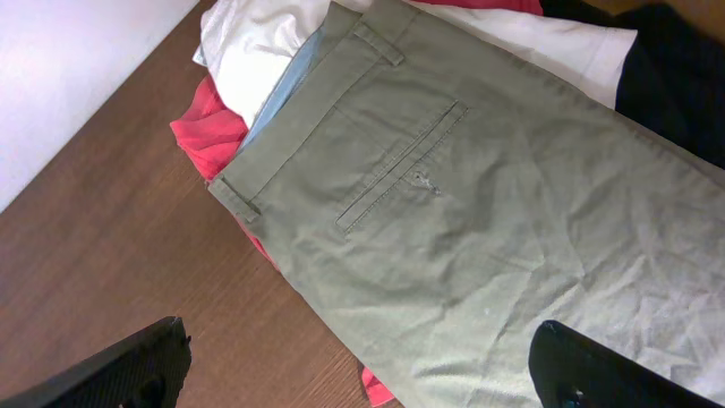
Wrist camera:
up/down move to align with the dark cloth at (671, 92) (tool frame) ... 1.3 in up.
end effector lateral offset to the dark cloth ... 9.1 in to the right.
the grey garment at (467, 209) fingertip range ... 7.5 in.
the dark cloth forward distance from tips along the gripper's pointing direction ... 8.3 in.
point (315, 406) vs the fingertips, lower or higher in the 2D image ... Lower.
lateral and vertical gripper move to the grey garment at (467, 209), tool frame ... 3.0 in to the right / 1.7 in down.
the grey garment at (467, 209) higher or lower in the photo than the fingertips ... Higher.
